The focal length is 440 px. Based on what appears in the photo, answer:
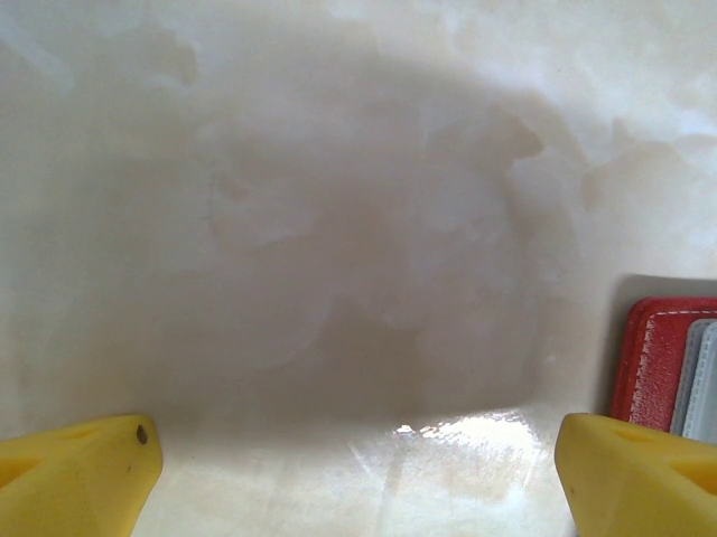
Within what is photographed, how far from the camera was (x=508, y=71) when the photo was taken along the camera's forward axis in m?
0.087

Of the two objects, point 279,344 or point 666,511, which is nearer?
point 666,511

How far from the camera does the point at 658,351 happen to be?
9.9 centimetres

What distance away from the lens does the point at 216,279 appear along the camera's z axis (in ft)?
0.285

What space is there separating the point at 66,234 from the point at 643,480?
0.350ft

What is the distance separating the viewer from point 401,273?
9.2 cm

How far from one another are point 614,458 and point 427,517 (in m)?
0.049

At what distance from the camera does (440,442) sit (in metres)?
0.102

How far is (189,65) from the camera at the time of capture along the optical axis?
0.257 feet

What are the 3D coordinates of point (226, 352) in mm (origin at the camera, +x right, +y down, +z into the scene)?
(-25, 17, 90)

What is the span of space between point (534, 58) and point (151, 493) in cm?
12.1

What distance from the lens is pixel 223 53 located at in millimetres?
79

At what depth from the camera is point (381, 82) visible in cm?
8.4

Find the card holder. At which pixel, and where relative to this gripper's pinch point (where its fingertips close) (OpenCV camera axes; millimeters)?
(654,357), offset (68, -15, 5)

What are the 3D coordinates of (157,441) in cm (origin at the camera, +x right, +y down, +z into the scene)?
(-4.1, 3.6, 9.2)

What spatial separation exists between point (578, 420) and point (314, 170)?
72 millimetres

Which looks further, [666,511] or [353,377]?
[353,377]
